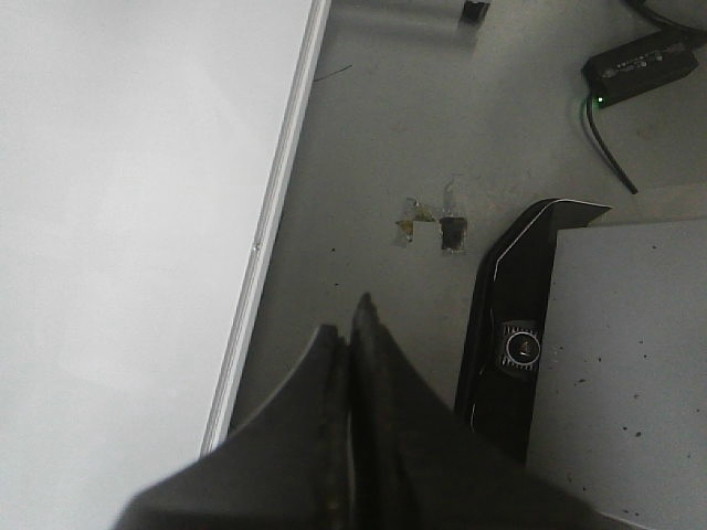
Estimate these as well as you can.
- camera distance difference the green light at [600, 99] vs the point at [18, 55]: 81 cm
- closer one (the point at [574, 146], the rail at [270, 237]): the rail at [270, 237]
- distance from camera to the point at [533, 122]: 107 cm
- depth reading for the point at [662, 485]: 52 cm
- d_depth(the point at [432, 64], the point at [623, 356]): 49 cm
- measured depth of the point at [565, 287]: 78 cm
